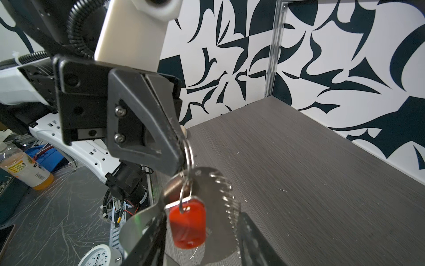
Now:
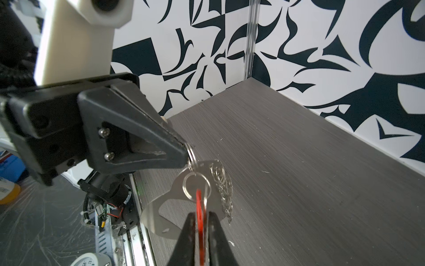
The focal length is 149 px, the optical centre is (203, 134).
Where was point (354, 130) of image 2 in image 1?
[386, 157]
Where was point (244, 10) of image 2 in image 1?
[267, 33]
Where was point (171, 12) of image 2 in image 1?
[200, 34]
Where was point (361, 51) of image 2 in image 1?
[392, 74]
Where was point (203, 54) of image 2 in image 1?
[225, 72]
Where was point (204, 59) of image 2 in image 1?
[226, 76]
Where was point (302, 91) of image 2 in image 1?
[326, 112]
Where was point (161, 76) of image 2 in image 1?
[185, 89]
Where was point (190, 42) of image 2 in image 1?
[214, 60]
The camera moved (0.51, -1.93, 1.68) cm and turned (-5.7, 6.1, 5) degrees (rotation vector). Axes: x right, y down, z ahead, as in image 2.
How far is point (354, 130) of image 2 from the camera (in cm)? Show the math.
Same point in image 1: (386, 157)
Lens distortion: small
With the camera's turn undone = (386, 157) rotated by (5.7, -6.1, -5) degrees = (351, 127)
Shift in x = 351 - 354 = -3 px, too small to triangulate
Estimated depth ~ 52.8 cm
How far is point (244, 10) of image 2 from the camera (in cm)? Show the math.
Same point in image 1: (267, 33)
Lens distortion: small, but non-square pixels can throw off triangulation
Estimated depth ~ 65.7 cm
